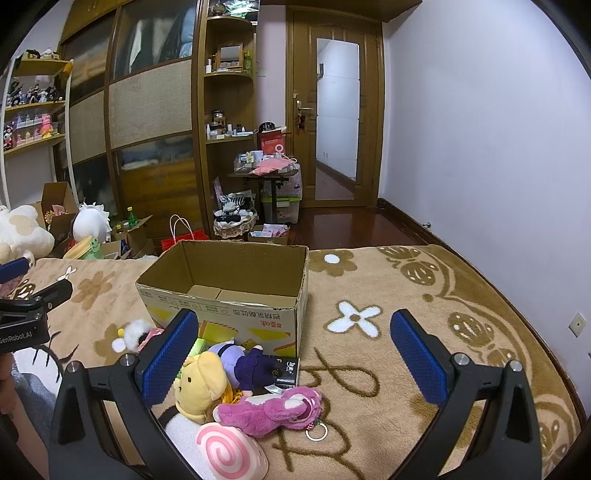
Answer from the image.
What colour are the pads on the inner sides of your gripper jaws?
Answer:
The pads are blue.
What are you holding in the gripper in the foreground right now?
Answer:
Nothing, the jaws are open
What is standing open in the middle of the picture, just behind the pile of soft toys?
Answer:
A cardboard box
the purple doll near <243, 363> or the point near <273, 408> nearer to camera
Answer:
the point near <273, 408>
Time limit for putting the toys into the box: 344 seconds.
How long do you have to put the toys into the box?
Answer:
You have 344 seconds to do it.
